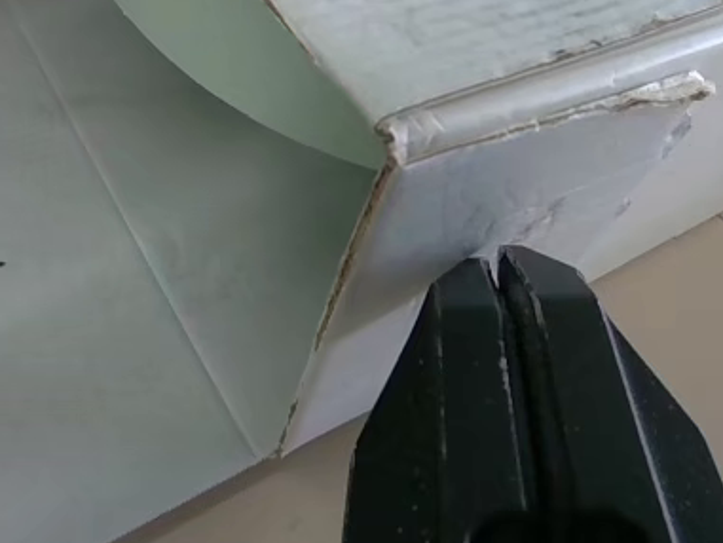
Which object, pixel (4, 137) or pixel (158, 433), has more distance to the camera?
Pixel (4, 137).
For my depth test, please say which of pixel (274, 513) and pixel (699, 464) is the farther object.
Pixel (274, 513).
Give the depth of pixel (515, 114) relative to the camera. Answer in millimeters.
Approximately 77 mm.
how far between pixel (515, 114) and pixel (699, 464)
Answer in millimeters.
Approximately 38 mm.
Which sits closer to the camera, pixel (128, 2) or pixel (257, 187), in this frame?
Pixel (128, 2).
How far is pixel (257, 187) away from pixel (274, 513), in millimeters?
Approximately 71 mm.
